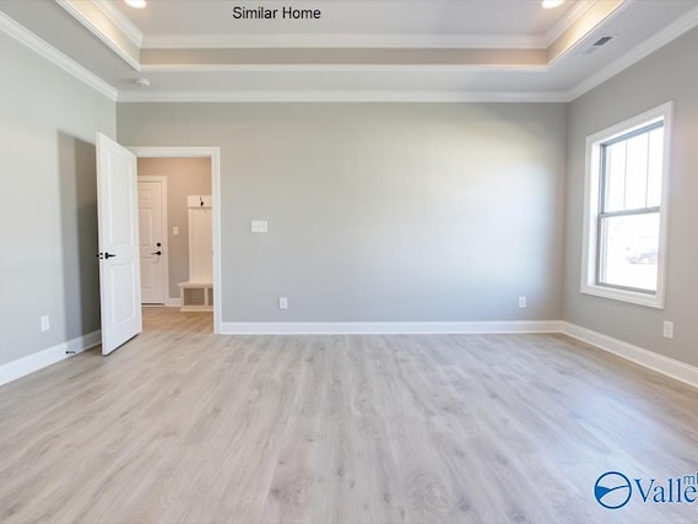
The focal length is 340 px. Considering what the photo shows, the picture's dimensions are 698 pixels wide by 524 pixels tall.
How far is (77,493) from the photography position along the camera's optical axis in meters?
1.43

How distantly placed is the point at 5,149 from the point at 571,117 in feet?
17.6

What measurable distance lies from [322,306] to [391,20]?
2909 millimetres

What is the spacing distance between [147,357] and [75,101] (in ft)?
8.35

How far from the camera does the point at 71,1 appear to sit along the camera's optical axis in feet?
8.14

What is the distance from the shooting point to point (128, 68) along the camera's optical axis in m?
3.27

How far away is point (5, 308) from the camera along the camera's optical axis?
257cm

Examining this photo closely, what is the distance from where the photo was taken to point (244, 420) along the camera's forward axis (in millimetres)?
2033

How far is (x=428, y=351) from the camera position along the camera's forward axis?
3.33m

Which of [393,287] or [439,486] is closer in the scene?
[439,486]

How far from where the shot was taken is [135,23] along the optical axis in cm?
307

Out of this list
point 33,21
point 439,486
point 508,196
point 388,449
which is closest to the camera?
point 439,486

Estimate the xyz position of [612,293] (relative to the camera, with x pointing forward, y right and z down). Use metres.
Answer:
(3.29, 2.57, 0.31)

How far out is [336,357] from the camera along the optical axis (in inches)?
124

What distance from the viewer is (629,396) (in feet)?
7.70

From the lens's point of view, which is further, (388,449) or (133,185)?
(133,185)

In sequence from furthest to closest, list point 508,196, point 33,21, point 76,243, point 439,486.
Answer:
point 508,196
point 76,243
point 33,21
point 439,486

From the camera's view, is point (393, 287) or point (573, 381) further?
point (393, 287)

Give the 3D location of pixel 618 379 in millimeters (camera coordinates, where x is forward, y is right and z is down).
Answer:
(2639, 2105, 918)

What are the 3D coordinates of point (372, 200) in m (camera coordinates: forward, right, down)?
(3.93, 0.27, -0.71)

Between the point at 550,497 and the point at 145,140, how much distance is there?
4.64m

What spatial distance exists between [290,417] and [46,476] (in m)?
1.14

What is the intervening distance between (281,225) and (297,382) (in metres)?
1.93
